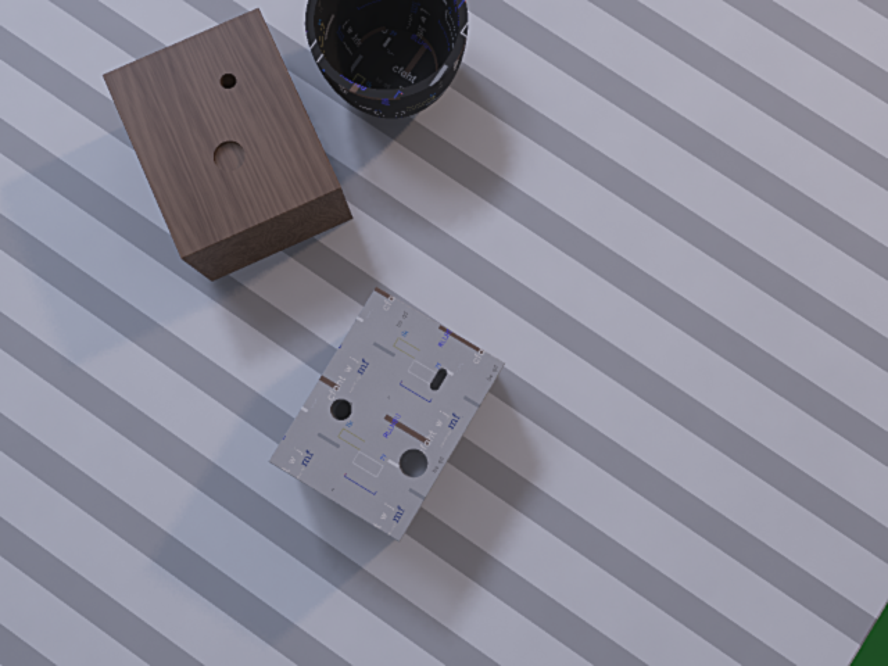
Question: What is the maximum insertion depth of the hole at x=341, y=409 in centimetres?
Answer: 2.1 centimetres

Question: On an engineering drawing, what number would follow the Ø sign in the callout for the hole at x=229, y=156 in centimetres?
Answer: 1.7 centimetres

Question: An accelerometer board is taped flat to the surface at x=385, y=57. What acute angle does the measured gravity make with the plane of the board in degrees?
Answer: 90 degrees

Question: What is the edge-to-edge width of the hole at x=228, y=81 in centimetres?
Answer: 0.9 centimetres

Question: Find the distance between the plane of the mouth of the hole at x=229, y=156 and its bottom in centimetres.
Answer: 0.4 centimetres

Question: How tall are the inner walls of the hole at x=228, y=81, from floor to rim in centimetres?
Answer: 1.4 centimetres

